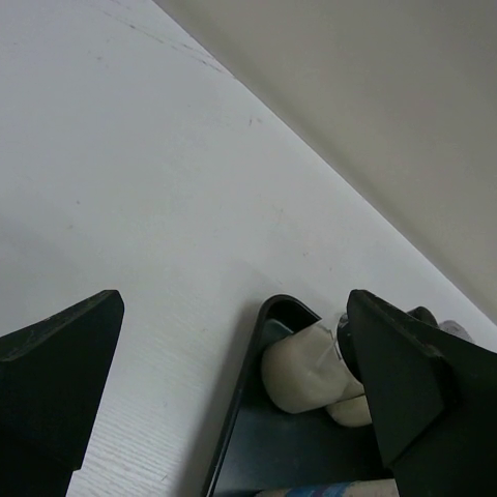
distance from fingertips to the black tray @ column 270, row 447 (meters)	0.217
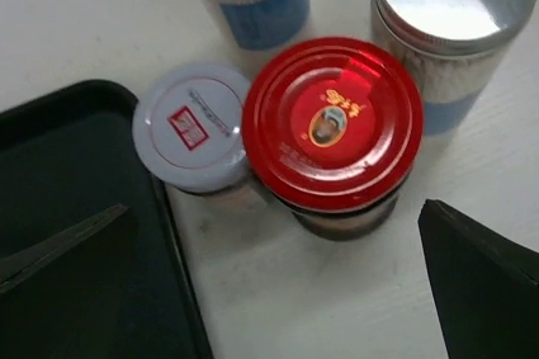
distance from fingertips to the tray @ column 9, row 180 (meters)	0.264
